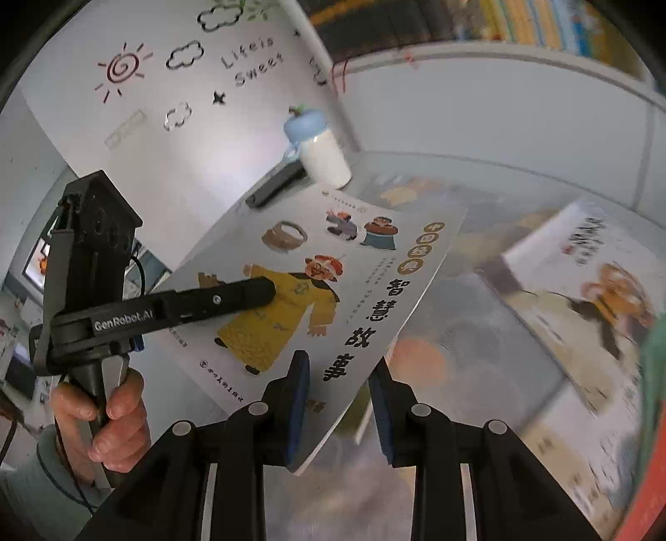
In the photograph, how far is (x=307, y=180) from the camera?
0.474m

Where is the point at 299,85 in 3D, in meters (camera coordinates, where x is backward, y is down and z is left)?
(-1.283, -1.391, 0.239)

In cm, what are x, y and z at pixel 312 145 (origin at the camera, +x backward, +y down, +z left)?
(-33.0, -21.7, 3.3)

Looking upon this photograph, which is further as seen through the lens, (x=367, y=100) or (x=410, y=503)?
(x=367, y=100)

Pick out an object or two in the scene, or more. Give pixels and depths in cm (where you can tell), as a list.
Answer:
- picture book [333,291]
- desk [478,366]: 16.4 cm
- bottle [320,150]: 34.0 cm

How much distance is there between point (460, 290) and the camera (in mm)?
206

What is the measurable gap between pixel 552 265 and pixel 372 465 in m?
0.230

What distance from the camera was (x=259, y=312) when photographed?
0.173 m

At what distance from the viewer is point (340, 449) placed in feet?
0.558

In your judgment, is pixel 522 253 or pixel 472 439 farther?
pixel 522 253

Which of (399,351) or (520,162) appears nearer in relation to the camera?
(399,351)

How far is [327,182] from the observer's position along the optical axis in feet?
1.271

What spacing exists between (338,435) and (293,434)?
12.0 centimetres

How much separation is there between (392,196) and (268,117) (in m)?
1.414

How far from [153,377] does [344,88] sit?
1.865 ft

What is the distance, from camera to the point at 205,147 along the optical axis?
43.35 inches

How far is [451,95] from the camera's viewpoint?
0.247 metres

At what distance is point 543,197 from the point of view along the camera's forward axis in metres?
0.223
